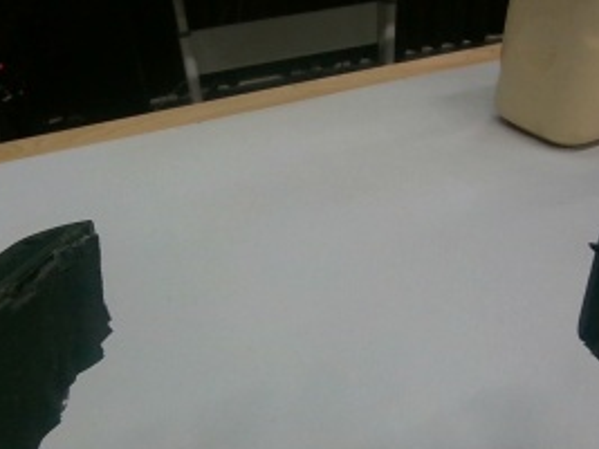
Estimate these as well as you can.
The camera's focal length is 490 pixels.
(1) Depth estimate for the cup at (x=595, y=43), please. Use centimeters. Number only.
Solution: 28.8
(2) Distance of pixel (x=418, y=427) from the lens (centimeters)? Number only.
Solution: 17.6
(3) Could you estimate how much farther pixel (x=216, y=57) is from the camera than pixel (x=400, y=387) (centimeters)? Number only.
Solution: 150.3
(4) Estimate the distance from the camera to pixel (x=144, y=117). Use centimeters. Number only.
Solution: 48.1
(5) is pixel (x=485, y=373) behind pixel (x=555, y=3) depth-wise
Solution: no
(6) Distance of pixel (x=144, y=124) from the lens (centimeters)? Number only.
Solution: 46.6
